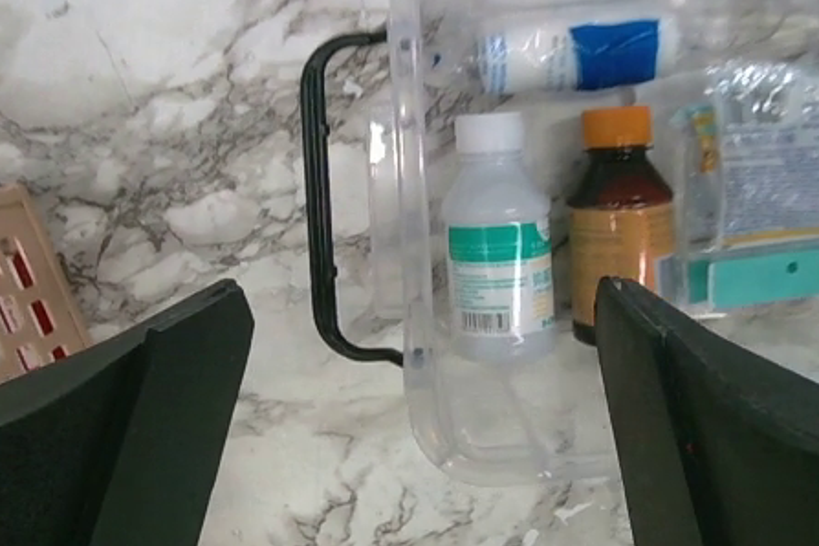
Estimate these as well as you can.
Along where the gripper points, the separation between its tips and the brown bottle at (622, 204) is 4 in.
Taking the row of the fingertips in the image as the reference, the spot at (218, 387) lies below it.
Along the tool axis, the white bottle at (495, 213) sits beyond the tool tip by 4 in.
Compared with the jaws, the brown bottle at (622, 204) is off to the right.
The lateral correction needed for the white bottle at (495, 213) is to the right.
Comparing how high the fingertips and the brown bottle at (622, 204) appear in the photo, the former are lower.
